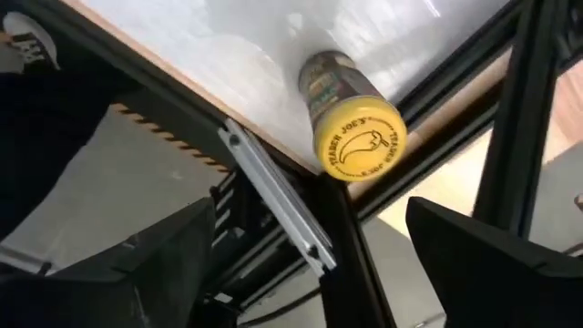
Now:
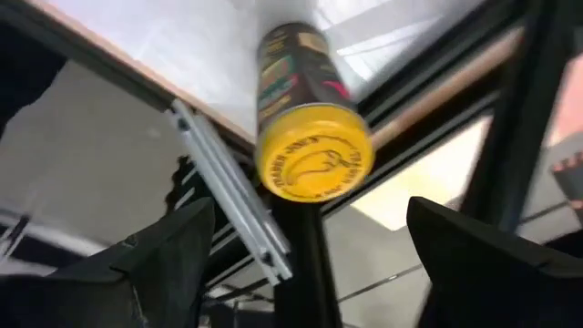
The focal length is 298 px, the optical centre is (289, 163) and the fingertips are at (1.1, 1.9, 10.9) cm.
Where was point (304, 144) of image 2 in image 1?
[354, 125]
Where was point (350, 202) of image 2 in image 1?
[379, 211]
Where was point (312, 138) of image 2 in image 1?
[361, 120]
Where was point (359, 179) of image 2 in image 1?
[397, 158]
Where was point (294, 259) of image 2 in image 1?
[338, 253]
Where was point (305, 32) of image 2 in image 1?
[339, 56]
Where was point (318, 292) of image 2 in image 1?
[367, 286]
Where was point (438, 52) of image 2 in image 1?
[442, 74]
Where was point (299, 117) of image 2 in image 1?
[349, 106]
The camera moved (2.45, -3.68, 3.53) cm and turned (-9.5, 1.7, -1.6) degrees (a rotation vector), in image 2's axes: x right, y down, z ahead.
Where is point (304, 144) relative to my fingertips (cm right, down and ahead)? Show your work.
Match in image 1: (354, 125)
Lens distortion: small
With the camera's turn undone = (354, 125) rotated by (9.5, -1.7, 1.6) degrees = (349, 75)
Disparity in y = 75 - 144 = -69 px
Pixels from centre = 75 - 163 = -88 px
Depth = (focal length * move down - pixels from centre * move ahead) / disparity = (298 * (-3.68) - (-88) * 3.53) / (-69) = (-1096.64 - (-310.64)) / (-69) = -786 / (-69) = 11.4 cm
Right of the camera = (x - centre x) * depth / focal length = (304 - 289) * 11.4 / 298 = 0.6 cm
Down from the camera = (y - centre y) * depth / focal length = (144 - 163) * 11.4 / 298 = -0.7 cm
From the fingertips = (right, down, depth) - fingertips = (0.6, -0.7, 11.4) - (1.1, 1.9, 10.9) = (-0.5, -2.6, 0.5) cm
If I closed now, would that point be between the fingertips? no
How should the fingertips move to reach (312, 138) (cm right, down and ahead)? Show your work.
Match in image 1: (361, 120)
Lens distortion: small
With the camera's turn undone = (361, 120) rotated by (9.5, -1.7, 1.6) degrees = (356, 70)
Disparity in y = 70 - 138 = -68 px
Pixels from centre = 70 - 163 = -93 px
Depth = (focal length * move down - pixels from centre * move ahead) / disparity = (298 * (-3.68) - (-93) * 3.53) / (-68) = (-1096.64 - (-328.29)) / (-68) = -768.35 / (-68) = 11.3 cm
Right of the camera = (x - centre x) * depth / focal length = (312 - 289) * 11.3 / 298 = 0.9 cm
Down from the camera = (y - centre y) * depth / focal length = (138 - 163) * 11.3 / 298 = -0.9 cm
From the fingertips = (right, down, depth) - fingertips = (0.9, -0.9, 11.3) - (1.1, 1.9, 10.9) = (-0.2, -2.8, 0.4) cm
If I closed now, would that point be between the fingertips? no
